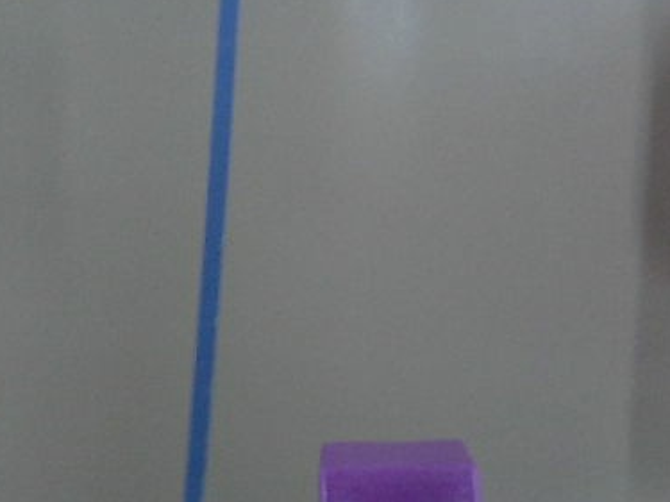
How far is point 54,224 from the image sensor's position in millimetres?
437

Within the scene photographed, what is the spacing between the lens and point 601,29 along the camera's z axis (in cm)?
46.4

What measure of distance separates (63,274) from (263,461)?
14.3 cm

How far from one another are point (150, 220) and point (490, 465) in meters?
0.22

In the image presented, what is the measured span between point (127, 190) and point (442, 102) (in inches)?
6.95

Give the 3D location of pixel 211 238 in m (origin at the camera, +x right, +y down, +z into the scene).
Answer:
(-0.065, -0.007, 0.441)

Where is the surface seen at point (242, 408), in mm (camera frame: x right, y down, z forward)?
(-49, 82, 440)

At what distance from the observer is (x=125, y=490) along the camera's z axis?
43.3 cm

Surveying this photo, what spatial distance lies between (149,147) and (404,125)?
0.453 feet

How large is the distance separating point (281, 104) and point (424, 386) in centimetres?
17.1

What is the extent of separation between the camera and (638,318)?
45.5 cm

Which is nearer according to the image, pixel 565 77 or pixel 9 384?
pixel 9 384

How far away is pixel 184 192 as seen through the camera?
0.44 m

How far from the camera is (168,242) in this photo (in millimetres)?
440

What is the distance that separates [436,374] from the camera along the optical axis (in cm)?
44.9

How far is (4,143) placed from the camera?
1.433 feet

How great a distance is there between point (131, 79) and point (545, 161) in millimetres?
230

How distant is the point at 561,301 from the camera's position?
0.45 metres

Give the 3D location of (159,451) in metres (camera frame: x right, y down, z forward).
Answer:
(-0.090, 0.103, 0.435)
